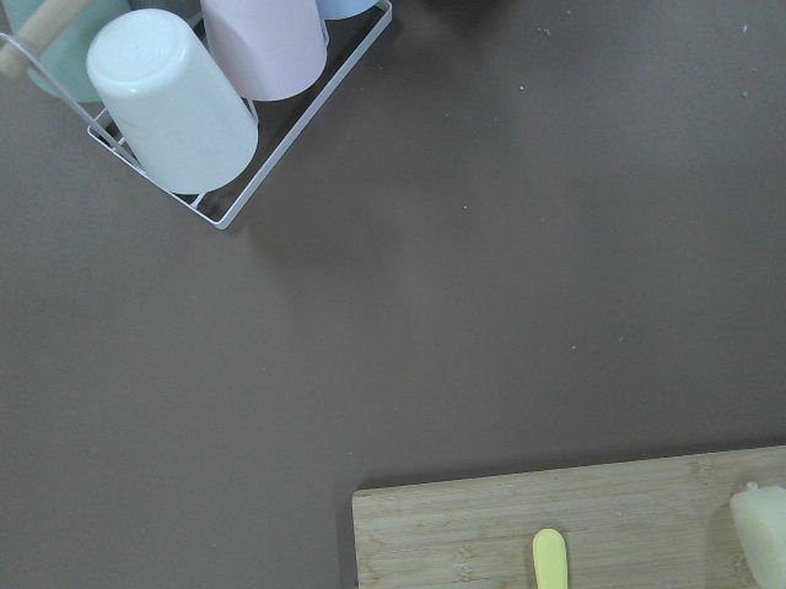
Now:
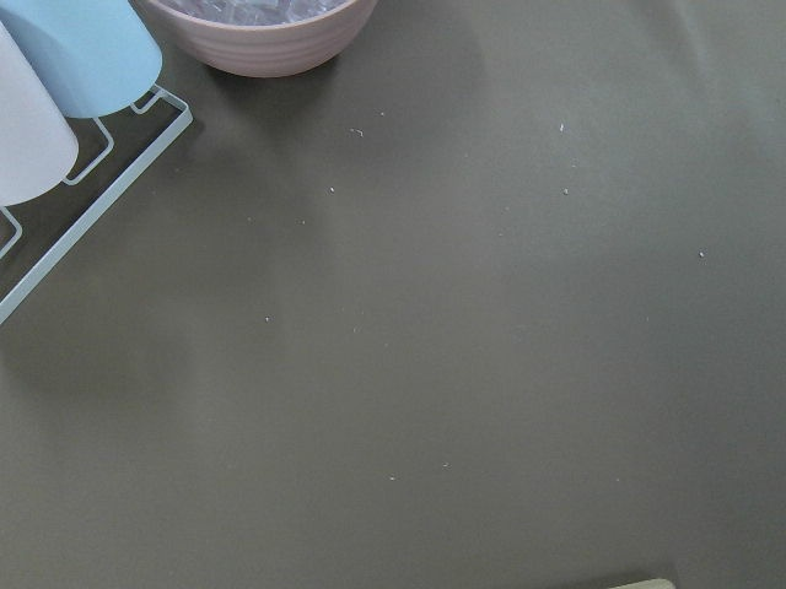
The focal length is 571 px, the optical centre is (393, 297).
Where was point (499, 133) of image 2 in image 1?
[682, 33]
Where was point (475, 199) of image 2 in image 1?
[656, 100]
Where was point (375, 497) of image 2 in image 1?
[559, 361]
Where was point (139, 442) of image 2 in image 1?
[364, 304]
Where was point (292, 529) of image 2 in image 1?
[491, 381]
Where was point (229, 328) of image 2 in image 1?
[433, 213]
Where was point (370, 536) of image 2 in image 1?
[554, 391]
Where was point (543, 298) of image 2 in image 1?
[716, 197]
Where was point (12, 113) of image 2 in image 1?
[299, 16]
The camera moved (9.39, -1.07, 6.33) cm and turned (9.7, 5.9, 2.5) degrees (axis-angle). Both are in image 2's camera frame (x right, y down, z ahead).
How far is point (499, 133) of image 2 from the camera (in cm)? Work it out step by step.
In image 1: (682, 33)
Lens distortion: small
Without the rotation = (682, 33) rotated by (-9.7, -5.9, -2.5) degrees = (589, 142)
Shift in x = 589 - 499 = 90 px
Pixels from centre = 589 - 393 = 196 px
Depth = (focal length · move right - pixels from centre · move ahead) / shift = (571 · 9.39 - 196 · 6.33) / 90 = (5361.69 - 1240.68) / 90 = 4121.01 / 90 = 45.8 cm
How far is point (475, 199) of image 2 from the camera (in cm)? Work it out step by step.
In image 1: (656, 100)
Lens distortion: small
Without the rotation = (656, 100) rotated by (-9.7, -5.9, -2.5) degrees = (572, 200)
Shift in x = 572 - 475 = 97 px
Pixels from centre = 572 - 393 = 179 px
Depth = (focal length · move right - pixels from centre · move ahead) / shift = (571 · 9.39 - 179 · 6.33) / 97 = (5361.69 - 1133.07) / 97 = 4228.62 / 97 = 43.6 cm
